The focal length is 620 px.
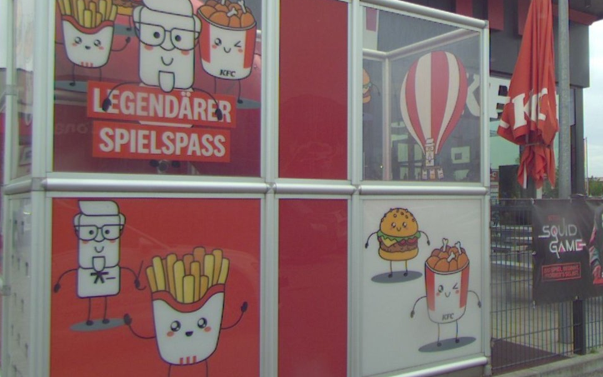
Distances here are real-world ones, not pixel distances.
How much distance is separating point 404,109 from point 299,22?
182cm

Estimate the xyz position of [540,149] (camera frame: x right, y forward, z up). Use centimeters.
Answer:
(348, 869, 55)

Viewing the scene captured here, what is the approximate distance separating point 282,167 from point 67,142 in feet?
4.94

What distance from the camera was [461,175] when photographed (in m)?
4.38

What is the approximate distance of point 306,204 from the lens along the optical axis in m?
3.75

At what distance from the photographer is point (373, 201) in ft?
13.1

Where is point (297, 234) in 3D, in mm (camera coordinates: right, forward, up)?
(-21, 3713, -262)

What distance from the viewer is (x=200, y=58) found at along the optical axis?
137 inches

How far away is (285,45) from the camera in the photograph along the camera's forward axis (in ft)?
12.1

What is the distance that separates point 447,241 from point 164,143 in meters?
2.09

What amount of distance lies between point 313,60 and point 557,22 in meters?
2.82

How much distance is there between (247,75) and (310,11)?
1.77ft

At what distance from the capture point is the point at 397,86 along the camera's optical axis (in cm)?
531

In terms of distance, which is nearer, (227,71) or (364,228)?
(227,71)

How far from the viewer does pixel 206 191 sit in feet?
11.2

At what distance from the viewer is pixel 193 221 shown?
11.2ft

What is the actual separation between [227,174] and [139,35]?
3.18ft

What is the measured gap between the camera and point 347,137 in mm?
3846

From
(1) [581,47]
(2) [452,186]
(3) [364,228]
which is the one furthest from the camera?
(1) [581,47]

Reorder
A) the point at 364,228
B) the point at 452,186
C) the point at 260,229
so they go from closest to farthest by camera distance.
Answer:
the point at 260,229 < the point at 364,228 < the point at 452,186

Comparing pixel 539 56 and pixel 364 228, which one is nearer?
pixel 364 228

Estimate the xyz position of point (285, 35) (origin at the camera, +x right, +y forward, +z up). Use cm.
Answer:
(-9, 371, 88)

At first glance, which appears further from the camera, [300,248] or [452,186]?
[452,186]
